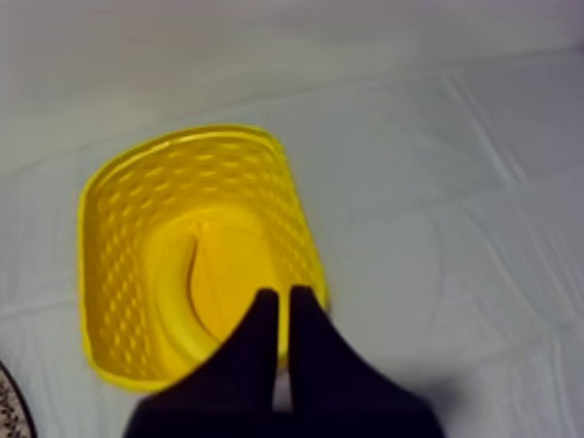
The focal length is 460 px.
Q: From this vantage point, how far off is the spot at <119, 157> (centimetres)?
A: 37.0 cm.
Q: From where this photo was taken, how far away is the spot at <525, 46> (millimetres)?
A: 573 mm.
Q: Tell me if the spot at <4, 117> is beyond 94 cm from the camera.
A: Nope.
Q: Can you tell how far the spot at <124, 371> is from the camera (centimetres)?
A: 31.0 cm.
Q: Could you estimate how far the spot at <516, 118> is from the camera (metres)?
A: 0.517 m.
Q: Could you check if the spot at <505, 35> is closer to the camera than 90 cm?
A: Yep.
